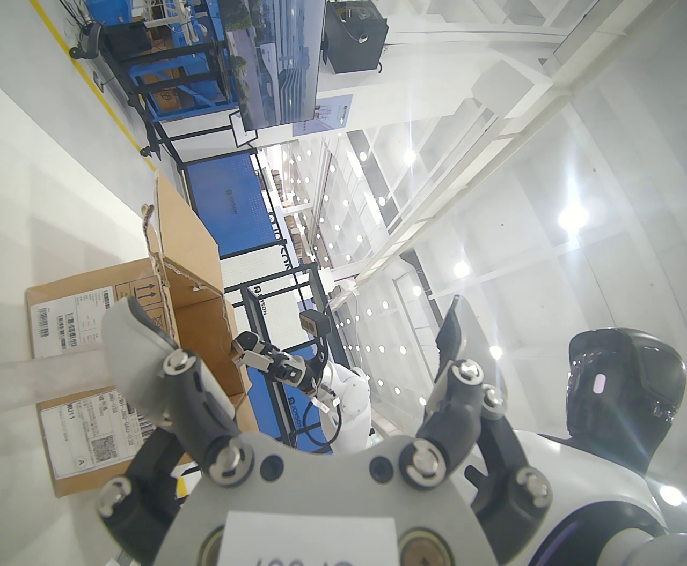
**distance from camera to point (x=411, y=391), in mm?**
about 6271 mm

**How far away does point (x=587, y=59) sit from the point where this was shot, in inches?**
about 139.6 in

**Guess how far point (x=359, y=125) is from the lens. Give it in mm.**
about 3933 mm

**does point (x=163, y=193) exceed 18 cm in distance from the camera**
yep

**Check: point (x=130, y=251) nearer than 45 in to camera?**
yep

